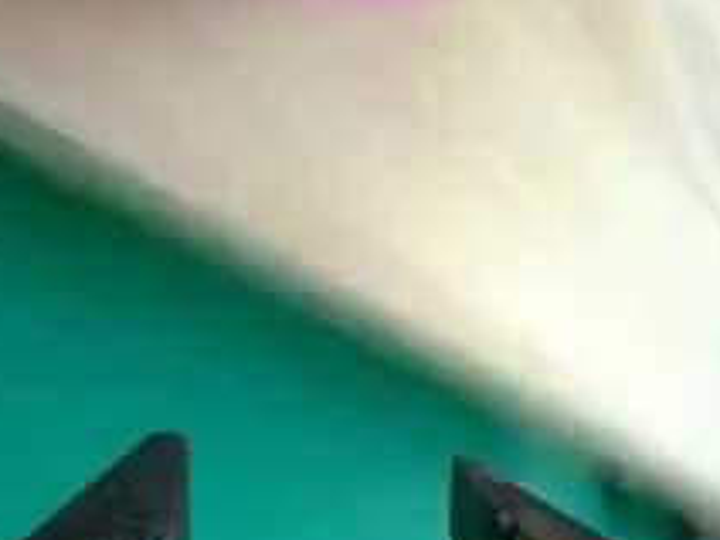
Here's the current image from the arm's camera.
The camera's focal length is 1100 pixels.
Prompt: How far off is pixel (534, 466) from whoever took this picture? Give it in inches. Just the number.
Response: 11.9

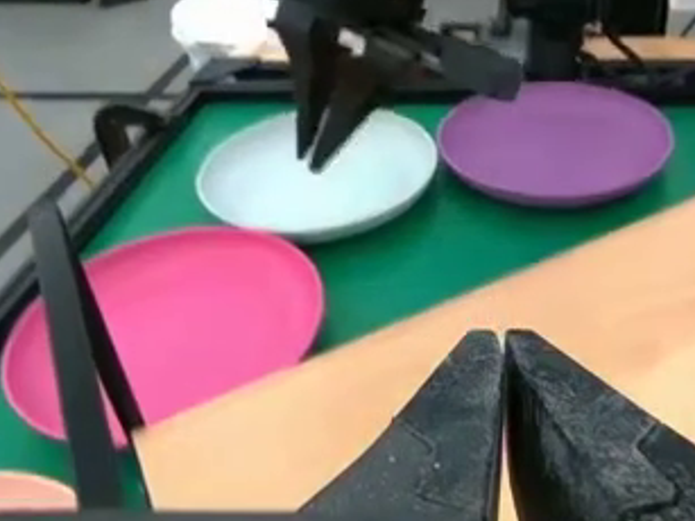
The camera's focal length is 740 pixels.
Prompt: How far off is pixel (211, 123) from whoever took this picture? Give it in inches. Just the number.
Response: 29.4

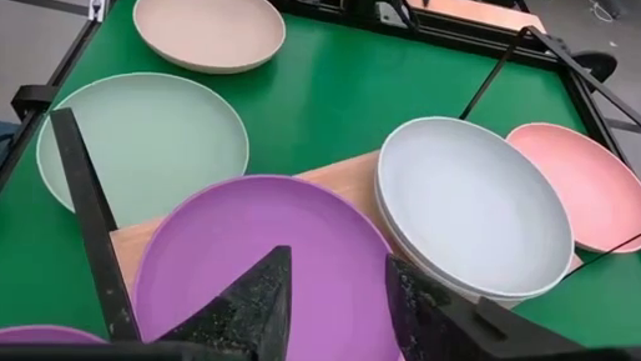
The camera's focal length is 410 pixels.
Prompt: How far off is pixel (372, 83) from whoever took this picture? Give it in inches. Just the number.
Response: 22.4

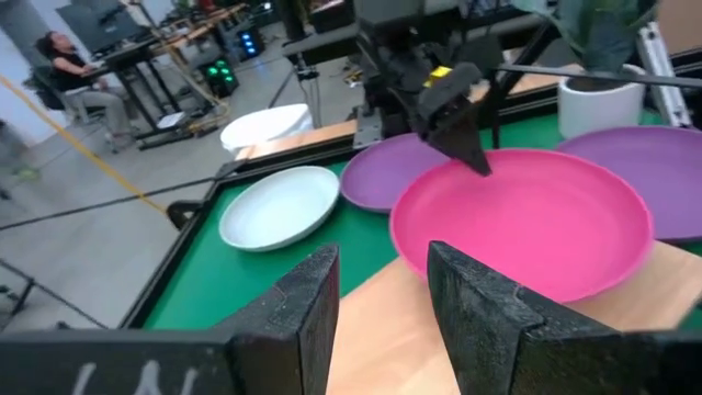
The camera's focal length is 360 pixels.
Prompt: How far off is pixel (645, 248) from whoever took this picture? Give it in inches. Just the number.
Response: 9.8

